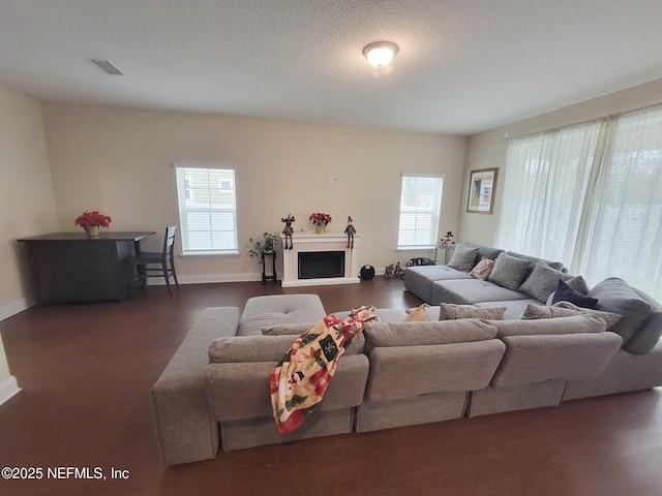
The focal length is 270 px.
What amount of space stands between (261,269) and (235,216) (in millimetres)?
990

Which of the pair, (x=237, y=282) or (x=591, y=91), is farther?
(x=237, y=282)

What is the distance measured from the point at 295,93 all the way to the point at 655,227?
3.88 metres

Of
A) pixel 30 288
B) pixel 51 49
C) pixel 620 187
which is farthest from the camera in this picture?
pixel 30 288

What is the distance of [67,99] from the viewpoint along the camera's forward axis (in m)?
3.48

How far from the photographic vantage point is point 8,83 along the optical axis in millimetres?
2965

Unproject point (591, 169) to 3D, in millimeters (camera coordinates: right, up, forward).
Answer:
(2962, 889, 3084)

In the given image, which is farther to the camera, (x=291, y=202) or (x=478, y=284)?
(x=291, y=202)

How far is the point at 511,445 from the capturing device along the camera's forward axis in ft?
5.22

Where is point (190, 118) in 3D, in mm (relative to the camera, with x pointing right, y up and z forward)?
(-2082, 1928, 4023)

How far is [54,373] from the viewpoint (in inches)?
84.7

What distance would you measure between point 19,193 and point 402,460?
16.0 feet

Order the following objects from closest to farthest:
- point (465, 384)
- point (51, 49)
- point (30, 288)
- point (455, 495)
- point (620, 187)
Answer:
point (455, 495) → point (465, 384) → point (51, 49) → point (620, 187) → point (30, 288)

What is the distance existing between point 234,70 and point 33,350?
125 inches

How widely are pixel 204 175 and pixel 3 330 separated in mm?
2853

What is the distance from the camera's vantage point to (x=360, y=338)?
145cm

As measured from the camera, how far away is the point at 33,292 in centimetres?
346

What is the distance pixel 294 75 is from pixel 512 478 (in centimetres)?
342

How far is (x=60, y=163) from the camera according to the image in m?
3.78

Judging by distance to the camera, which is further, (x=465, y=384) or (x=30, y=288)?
(x=30, y=288)

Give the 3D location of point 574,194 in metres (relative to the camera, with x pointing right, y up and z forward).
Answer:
(2.92, 0.64, 3.25)

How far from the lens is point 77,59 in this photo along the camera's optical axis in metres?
2.40

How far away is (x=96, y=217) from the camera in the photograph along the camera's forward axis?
352cm
